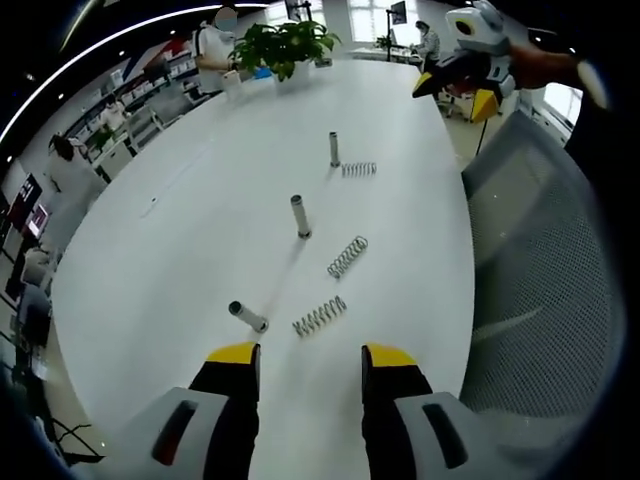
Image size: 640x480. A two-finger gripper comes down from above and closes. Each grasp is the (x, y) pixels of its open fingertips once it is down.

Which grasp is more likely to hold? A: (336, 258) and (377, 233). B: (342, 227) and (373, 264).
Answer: B

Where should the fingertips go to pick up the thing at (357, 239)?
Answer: [[335, 239], [361, 260]]

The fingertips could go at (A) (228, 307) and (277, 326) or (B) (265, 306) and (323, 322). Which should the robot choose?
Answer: A

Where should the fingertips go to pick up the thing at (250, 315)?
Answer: [[245, 300], [256, 336]]

